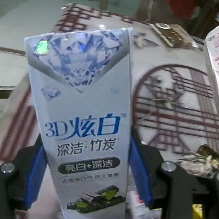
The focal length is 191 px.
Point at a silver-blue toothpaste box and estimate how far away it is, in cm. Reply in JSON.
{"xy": [82, 117], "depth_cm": 8.9}
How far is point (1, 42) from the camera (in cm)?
157.6
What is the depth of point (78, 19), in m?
0.603
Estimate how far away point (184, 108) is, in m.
0.422
